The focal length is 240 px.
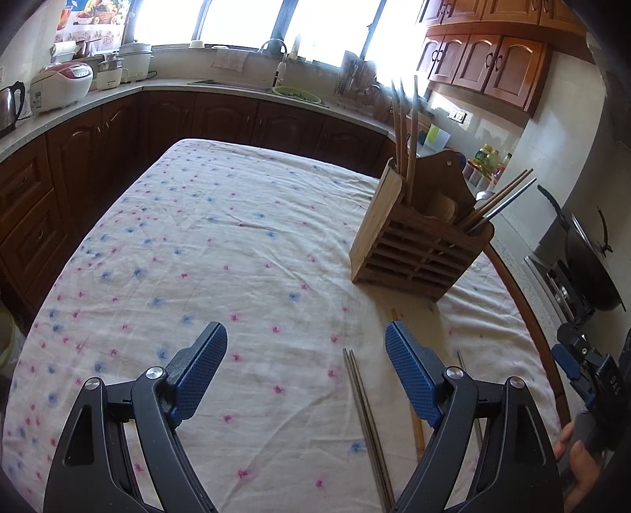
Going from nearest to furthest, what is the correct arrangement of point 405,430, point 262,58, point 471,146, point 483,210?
point 405,430, point 483,210, point 471,146, point 262,58

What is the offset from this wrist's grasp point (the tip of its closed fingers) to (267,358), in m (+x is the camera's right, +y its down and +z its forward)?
(-0.031, 0.049, 0.063)

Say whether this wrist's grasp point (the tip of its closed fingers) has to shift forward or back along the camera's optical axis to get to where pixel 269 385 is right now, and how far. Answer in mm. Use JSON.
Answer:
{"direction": "forward", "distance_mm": 45}

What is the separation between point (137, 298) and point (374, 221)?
259 mm

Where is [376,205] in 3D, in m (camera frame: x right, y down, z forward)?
(0.083, -0.062, 0.267)

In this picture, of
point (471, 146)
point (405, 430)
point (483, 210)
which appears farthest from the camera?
point (471, 146)

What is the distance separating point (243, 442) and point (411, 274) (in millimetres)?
252

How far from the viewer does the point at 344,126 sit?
1.15m

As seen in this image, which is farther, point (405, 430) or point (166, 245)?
point (166, 245)

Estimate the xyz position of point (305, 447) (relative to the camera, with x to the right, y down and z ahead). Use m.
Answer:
(0.001, 0.143, 0.144)

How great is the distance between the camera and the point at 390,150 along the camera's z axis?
111.6cm

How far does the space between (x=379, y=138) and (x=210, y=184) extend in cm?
113.9

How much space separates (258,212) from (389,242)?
18.7 cm

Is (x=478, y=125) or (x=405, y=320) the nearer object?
(x=405, y=320)

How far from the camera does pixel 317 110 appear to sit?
1.09 metres

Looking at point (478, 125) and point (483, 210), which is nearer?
point (483, 210)

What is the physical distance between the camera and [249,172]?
42.7 centimetres

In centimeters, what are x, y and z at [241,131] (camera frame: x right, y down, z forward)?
(-32.8, -68.0, 114.1)

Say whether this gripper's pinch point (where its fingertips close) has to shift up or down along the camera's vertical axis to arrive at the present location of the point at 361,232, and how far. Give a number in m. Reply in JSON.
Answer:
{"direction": "up", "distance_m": 0.069}

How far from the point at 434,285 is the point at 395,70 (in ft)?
6.52

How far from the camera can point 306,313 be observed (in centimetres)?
23.9

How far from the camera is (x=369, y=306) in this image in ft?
0.88

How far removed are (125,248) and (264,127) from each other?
3.737 ft

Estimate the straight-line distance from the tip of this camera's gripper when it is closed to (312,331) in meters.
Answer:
0.10

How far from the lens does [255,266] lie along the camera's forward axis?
0.869 feet

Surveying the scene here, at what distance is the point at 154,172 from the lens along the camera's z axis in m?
0.35

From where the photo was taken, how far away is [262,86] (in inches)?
53.64
